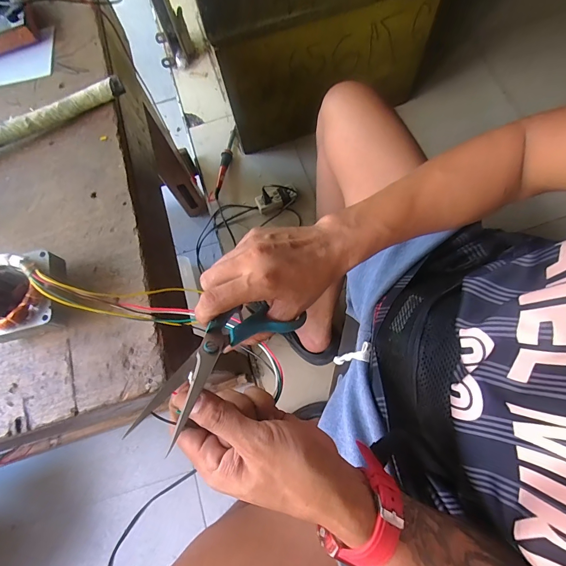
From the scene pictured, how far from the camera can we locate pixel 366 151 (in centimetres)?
49.7

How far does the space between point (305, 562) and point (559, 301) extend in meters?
0.315

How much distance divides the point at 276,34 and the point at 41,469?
46.69 inches

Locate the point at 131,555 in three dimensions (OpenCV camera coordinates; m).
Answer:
(-0.379, 0.682, 0.862)

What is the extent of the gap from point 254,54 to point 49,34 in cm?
37.2

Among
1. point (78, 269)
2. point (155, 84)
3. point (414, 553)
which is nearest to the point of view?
point (414, 553)

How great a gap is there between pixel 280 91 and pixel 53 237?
65.3cm

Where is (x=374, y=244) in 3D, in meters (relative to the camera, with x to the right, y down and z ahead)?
(0.086, -0.036, 0.325)

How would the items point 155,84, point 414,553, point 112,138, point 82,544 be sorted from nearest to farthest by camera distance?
point 414,553 → point 112,138 → point 82,544 → point 155,84

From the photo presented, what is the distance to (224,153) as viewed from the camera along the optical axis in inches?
37.78

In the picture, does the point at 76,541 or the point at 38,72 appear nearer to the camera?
the point at 38,72

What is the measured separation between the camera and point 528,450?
26.5 cm

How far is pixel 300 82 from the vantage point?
2.682 ft

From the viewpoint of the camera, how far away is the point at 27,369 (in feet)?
1.118

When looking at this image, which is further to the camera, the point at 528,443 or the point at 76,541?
the point at 76,541

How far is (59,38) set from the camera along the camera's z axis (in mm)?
471

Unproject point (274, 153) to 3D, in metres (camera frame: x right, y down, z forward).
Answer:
(-0.024, -0.364, 0.970)

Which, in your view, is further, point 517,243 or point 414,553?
point 517,243

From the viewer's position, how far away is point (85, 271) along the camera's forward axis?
36.6cm

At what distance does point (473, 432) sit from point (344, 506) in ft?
0.478

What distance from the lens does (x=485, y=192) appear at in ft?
1.083

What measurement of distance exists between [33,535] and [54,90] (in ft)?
3.452

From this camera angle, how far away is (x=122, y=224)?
380mm
